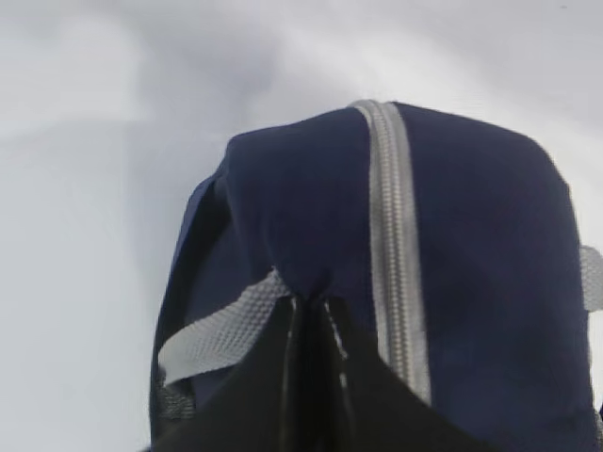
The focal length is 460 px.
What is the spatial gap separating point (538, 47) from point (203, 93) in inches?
11.15

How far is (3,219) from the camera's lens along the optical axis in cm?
30.8

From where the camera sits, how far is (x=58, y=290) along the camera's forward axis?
30.9 cm

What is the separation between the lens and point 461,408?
0.455 ft

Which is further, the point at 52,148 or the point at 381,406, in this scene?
the point at 52,148

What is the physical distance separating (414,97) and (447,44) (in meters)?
0.058

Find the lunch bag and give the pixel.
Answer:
[471, 265]

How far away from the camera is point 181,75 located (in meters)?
0.343

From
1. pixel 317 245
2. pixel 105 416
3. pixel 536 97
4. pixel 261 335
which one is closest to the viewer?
pixel 261 335

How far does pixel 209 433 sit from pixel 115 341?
0.273 m

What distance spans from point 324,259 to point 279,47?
0.271 metres

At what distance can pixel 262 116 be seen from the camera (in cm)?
34.6

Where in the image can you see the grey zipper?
[395, 236]

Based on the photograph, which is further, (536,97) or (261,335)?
(536,97)

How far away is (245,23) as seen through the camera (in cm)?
35.9

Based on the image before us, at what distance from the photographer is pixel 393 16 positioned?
1.254 feet

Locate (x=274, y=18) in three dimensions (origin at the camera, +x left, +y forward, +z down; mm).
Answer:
(21, 364, -150)

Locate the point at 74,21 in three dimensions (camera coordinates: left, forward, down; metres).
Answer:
(0.165, 0.340, -0.138)

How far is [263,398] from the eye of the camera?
74 mm
